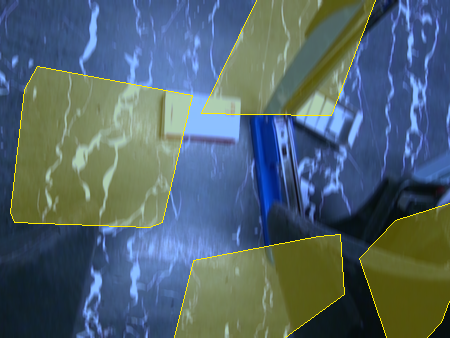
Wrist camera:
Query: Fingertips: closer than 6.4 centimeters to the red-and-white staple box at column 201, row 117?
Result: no
